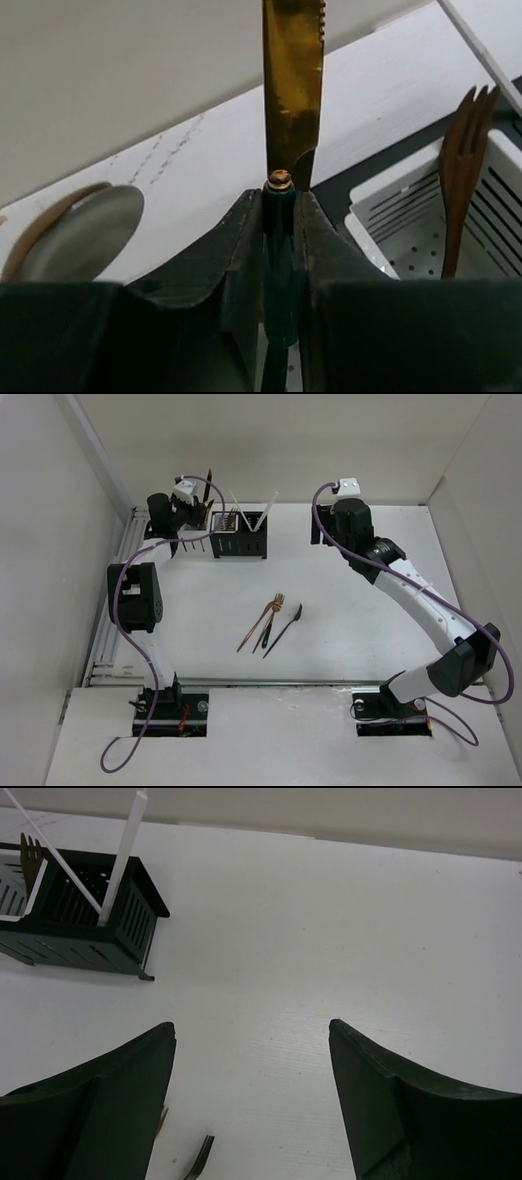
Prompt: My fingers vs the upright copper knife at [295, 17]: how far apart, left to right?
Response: 6mm to the right

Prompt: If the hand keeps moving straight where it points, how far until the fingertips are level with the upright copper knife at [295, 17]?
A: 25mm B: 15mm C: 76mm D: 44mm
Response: B

